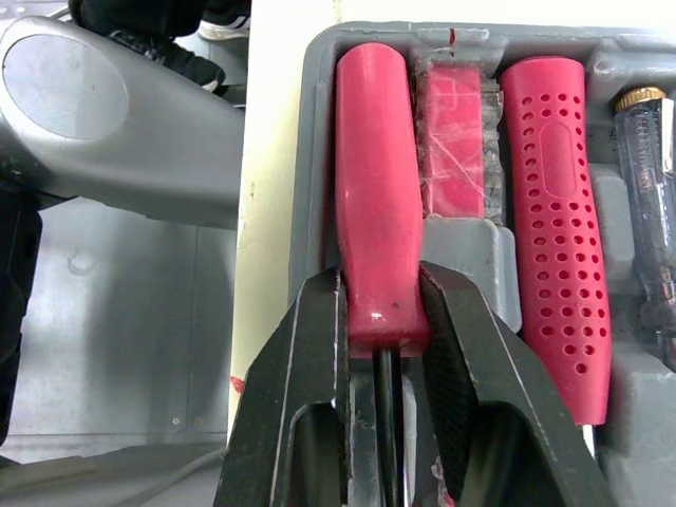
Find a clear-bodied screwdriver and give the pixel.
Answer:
(646, 211)

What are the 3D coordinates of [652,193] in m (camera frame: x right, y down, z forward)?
(0.087, -0.016, 0.112)

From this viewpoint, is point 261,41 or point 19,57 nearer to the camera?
point 261,41

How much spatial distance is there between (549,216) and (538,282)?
0.70 inches

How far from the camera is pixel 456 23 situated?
114 millimetres

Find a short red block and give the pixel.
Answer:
[456, 117]

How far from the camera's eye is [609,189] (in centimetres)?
11.4

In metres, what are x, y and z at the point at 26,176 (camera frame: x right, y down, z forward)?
(-0.163, -0.039, 0.213)

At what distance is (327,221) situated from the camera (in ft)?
0.36

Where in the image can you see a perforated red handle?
(555,211)

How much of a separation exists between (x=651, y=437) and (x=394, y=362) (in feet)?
0.23

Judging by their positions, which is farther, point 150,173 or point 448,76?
point 150,173

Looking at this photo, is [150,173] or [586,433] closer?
[586,433]

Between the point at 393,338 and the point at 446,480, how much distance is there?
1.04 inches

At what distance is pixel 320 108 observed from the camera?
4.43 inches

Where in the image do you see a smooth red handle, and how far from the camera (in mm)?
[380, 202], 93 mm

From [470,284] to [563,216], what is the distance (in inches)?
1.69

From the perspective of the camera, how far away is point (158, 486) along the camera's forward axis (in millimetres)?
217

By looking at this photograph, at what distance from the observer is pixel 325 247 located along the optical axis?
0.11 m

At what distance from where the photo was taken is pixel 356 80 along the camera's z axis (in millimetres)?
104

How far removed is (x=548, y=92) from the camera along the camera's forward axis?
111mm
